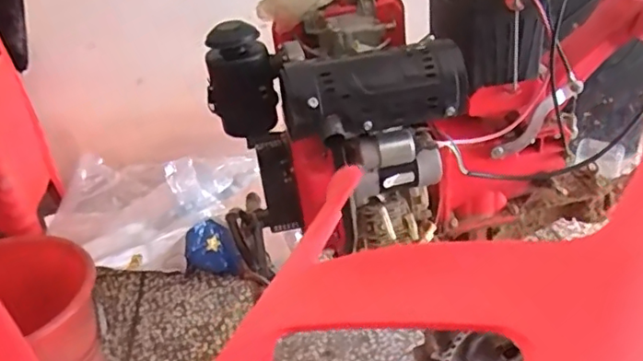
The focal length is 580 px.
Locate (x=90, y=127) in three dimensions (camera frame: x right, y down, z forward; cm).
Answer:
(-70.7, -16.2, 177.6)

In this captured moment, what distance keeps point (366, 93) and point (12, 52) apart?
3.942ft

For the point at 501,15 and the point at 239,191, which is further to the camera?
the point at 239,191

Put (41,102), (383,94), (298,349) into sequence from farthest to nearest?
(41,102) → (298,349) → (383,94)

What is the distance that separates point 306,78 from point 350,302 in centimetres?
52.1

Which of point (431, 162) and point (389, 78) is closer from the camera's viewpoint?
point (389, 78)

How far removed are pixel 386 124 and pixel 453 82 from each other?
0.115 metres

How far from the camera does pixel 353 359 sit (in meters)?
1.359

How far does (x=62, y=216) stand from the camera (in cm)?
135.7

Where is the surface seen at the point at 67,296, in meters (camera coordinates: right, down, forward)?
(-0.464, 0.212, 1.061)

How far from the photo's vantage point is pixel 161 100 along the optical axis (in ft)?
5.789

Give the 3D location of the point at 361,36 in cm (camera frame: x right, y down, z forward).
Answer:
(6.7, -24.1, 96.9)

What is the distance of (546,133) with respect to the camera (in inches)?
41.13

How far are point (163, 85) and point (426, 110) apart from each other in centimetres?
111.8

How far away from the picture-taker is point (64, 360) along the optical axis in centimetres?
102.4

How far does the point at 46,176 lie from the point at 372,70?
127.1cm

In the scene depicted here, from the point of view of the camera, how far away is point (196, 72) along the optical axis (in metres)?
1.735

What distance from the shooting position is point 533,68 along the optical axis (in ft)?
3.145

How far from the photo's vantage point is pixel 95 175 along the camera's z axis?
1339 millimetres

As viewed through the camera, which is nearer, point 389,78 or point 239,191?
point 389,78

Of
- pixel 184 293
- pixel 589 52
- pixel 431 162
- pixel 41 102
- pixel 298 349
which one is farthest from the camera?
pixel 41 102

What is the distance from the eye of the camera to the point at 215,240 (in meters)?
1.600

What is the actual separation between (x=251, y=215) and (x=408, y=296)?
951mm
